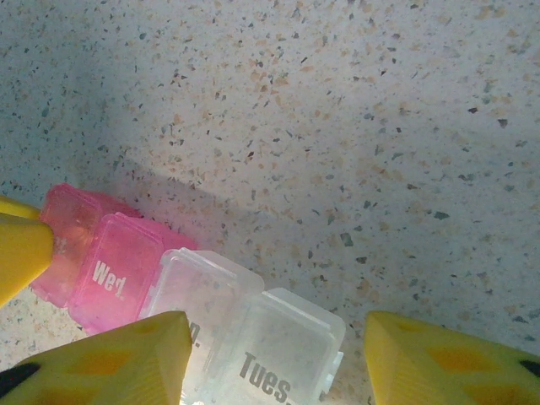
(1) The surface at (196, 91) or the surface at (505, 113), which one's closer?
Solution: the surface at (505, 113)
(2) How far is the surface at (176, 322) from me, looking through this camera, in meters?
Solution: ~0.084 metres
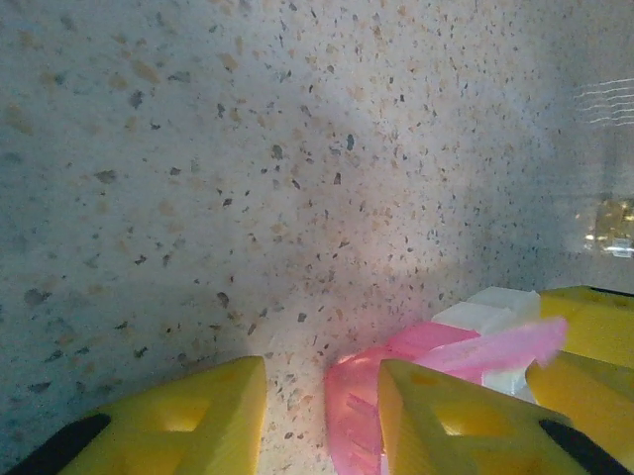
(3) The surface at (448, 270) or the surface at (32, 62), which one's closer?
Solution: the surface at (32, 62)
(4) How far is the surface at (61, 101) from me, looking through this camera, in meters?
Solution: ~0.065 metres
